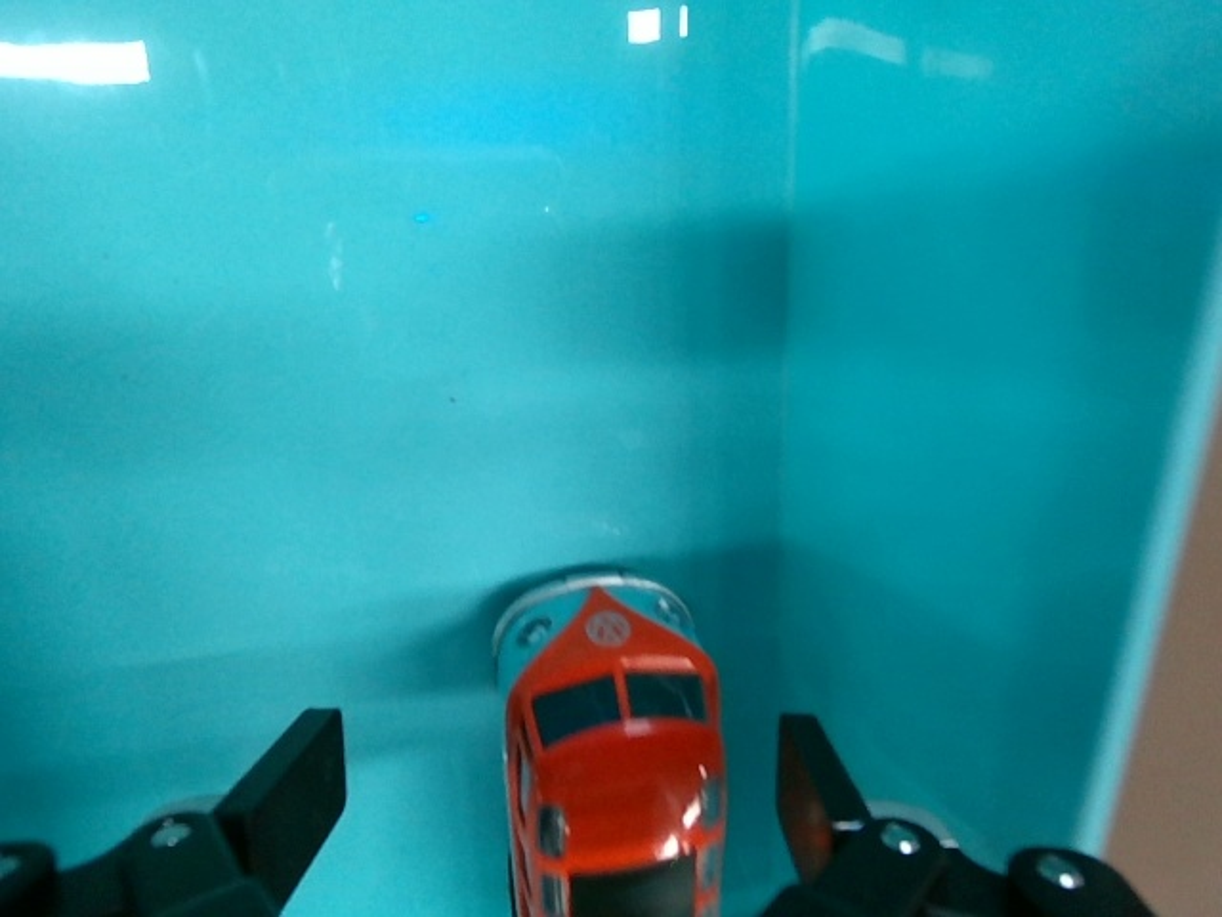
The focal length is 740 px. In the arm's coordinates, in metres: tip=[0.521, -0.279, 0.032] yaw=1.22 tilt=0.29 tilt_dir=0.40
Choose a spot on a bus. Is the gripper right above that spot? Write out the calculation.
Bus: pixel (611, 765)
Where the gripper would land: (567, 730)
Offset right in the image: about 0.007 m
Offset up in the image: about 0.004 m
Image right, in the arm's axes = (cos(yaw), sin(yaw)) = (cos(1.22), sin(1.22)) = (0.344, 0.939)
Image up, in the arm's axes = (-sin(yaw), cos(yaw)) = (-0.939, 0.344)
Move = offset right * image right + offset up * image up = 0.007 * (0.344, 0.939) + 0.004 * (-0.939, 0.344) = (-0.001, 0.008) m
New position = tip + move = (0.521, -0.279) + (-0.001, 0.008) = (0.520, -0.271) m
Length of the move = sqrt((-0.001)^2 + 0.008^2) = 0.008 m
Lined up (within 0.02 m)? 0.008 < 0.02, so yes
